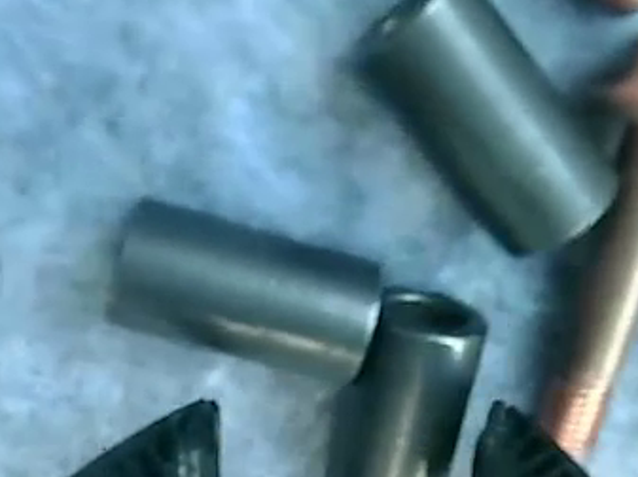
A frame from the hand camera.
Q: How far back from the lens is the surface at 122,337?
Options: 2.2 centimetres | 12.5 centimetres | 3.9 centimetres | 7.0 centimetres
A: 12.5 centimetres
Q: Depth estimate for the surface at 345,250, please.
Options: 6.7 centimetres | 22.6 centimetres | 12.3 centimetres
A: 12.3 centimetres
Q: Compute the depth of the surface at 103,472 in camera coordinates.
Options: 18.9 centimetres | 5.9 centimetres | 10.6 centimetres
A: 10.6 centimetres
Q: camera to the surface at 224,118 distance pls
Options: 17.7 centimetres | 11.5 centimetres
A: 11.5 centimetres
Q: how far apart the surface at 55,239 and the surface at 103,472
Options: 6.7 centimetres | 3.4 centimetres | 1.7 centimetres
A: 3.4 centimetres
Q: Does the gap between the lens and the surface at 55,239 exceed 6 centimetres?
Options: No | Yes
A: Yes
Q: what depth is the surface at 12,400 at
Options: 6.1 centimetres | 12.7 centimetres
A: 12.7 centimetres
